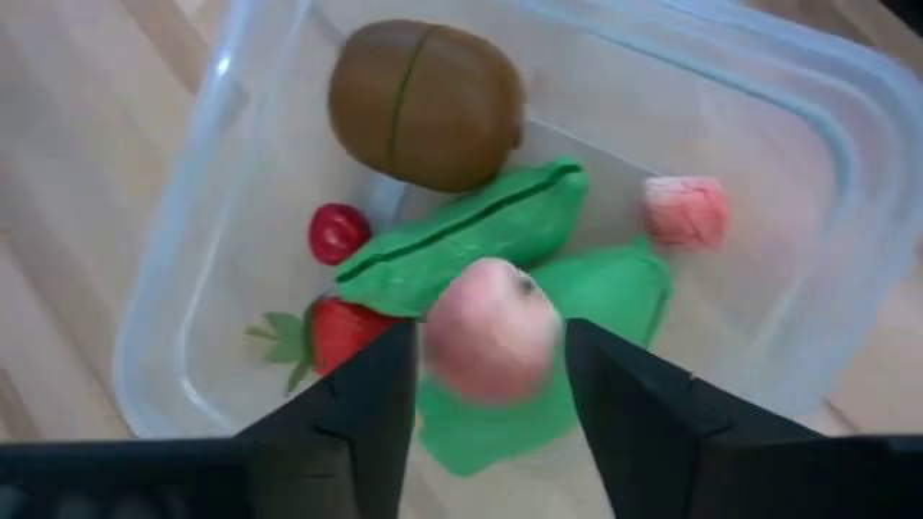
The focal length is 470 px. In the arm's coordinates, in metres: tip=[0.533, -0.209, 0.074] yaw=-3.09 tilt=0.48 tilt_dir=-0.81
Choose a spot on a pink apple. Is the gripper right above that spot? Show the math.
Pink apple: at (495, 346)
Spot straight below the gripper: (507, 340)
Gap right in the picture ≈ -0.001 m
Gap up in the picture ≈ 0.000 m
Picture right, in the arm's axes = (cos(yaw), sin(yaw)) = (cos(-3.09), sin(-3.09)) = (-0.999, -0.052)
Picture up, in the arm's axes = (-sin(yaw), cos(yaw)) = (0.052, -0.999)
Move = gap right * picture right + gap up * picture up = -0.001 * (-0.999, -0.052) + 0.000 * (0.052, -0.999) = (0.001, 0.000) m
Target = tip + move = (0.533, -0.209) + (0.001, 0.000) = (0.534, -0.209) m
Length of the move = sqrt(0.001^2 + 0.000^2) = 0.001 m
Lined up (within 0.02 m)? 0.001 < 0.02, so yes
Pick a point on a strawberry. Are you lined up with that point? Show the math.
Strawberry: at (339, 335)
Spot straight below the gripper: (507, 340)
Gap right in the picture ≈ -0.075 m
Gap up in the picture ≈ -0.009 m
Picture right, in the arm's axes = (cos(yaw), sin(yaw)) = (cos(-3.09), sin(-3.09)) = (-0.999, -0.052)
Picture up, in the arm's axes = (-sin(yaw), cos(yaw)) = (0.052, -0.999)
Move = gap right * picture right + gap up * picture up = -0.075 * (-0.999, -0.052) + (-0.009) * (0.052, -0.999) = (0.074, 0.013) m
Target = tip + move = (0.533, -0.209) + (0.074, 0.013) = (0.607, -0.196) m
Length of the move = sqrt(0.074^2 + 0.013^2) = 0.075 m
Lined up (within 0.02 m)? 0.075 >= 0.02, so no
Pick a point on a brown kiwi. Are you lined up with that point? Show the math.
Brown kiwi: at (423, 105)
Spot straight below the gripper: (507, 340)
Gap right in the picture ≈ -0.034 m
Gap up in the picture ≈ 0.067 m
Picture right, in the arm's axes = (cos(yaw), sin(yaw)) = (cos(-3.09), sin(-3.09)) = (-0.999, -0.052)
Picture up, in the arm's axes = (-sin(yaw), cos(yaw)) = (0.052, -0.999)
Move = gap right * picture right + gap up * picture up = -0.034 * (-0.999, -0.052) + 0.067 * (0.052, -0.999) = (0.037, -0.065) m
Target = tip + move = (0.533, -0.209) + (0.037, -0.065) = (0.570, -0.274) m
Length of the move = sqrt(0.037^2 + (-0.065)^2) = 0.075 m
Lined up (within 0.02 m)? 0.075 >= 0.02, so no
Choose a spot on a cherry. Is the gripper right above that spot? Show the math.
Cherry: at (339, 229)
Spot straight below the gripper: (507, 340)
Gap right in the picture ≈ -0.078 m
Gap up in the picture ≈ 0.031 m
Picture right, in the arm's axes = (cos(yaw), sin(yaw)) = (cos(-3.09), sin(-3.09)) = (-0.999, -0.052)
Picture up, in the arm's axes = (-sin(yaw), cos(yaw)) = (0.052, -0.999)
Move = gap right * picture right + gap up * picture up = -0.078 * (-0.999, -0.052) + 0.031 * (0.052, -0.999) = (0.080, -0.027) m
Target = tip + move = (0.533, -0.209) + (0.080, -0.027) = (0.613, -0.236) m
Length of the move = sqrt(0.080^2 + (-0.027)^2) = 0.084 m
Lined up (within 0.02 m)? 0.084 >= 0.02, so no
